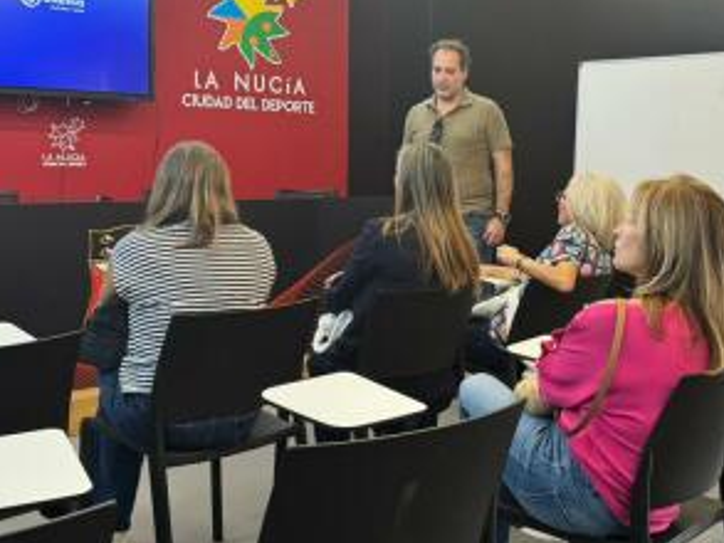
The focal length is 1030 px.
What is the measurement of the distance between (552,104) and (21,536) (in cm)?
593

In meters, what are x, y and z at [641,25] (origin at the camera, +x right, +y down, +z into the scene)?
(1.68, -1.49, 6.03)

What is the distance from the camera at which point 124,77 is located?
6.38 metres

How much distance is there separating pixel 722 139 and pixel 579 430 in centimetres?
398

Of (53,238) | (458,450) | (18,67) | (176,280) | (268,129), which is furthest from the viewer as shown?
(268,129)

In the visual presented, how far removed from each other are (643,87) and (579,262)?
279 centimetres

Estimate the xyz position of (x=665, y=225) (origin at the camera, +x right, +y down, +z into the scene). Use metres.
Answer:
(0.59, -0.09, 1.95)

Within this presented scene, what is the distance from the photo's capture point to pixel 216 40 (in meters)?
6.88

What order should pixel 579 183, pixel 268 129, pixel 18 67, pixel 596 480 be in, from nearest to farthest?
pixel 596 480 < pixel 579 183 < pixel 18 67 < pixel 268 129

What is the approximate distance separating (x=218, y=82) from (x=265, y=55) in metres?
0.41

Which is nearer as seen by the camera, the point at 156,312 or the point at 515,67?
the point at 156,312

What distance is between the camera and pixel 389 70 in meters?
7.38

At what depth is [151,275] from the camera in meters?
2.84

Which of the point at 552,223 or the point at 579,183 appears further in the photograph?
the point at 552,223

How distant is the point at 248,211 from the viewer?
4.97 metres

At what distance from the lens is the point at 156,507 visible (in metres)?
2.59

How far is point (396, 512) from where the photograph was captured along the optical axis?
144cm

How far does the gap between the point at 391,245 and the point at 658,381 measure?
1.22m

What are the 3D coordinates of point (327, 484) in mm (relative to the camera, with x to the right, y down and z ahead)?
(-42, 275, 1374)

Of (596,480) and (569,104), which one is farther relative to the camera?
(569,104)

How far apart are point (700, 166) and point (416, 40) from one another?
2.60 metres

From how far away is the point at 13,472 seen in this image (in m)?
1.72

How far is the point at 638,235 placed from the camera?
6.55 feet
